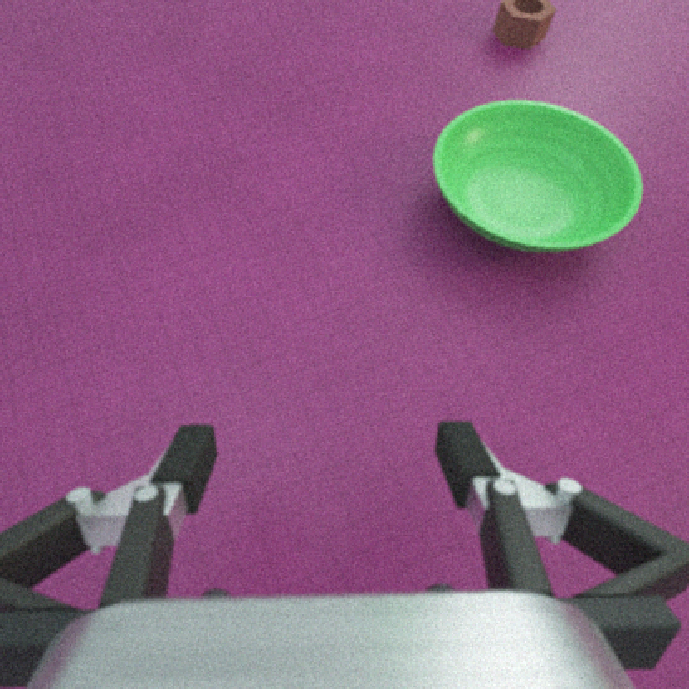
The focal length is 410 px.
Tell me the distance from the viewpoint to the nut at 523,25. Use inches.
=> about 12.1in
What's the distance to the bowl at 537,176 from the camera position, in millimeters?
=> about 251mm
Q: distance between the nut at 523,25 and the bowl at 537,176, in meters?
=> about 0.130m
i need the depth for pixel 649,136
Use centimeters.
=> about 27.7cm
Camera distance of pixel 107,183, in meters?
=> about 0.245m
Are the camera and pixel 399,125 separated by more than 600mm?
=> no
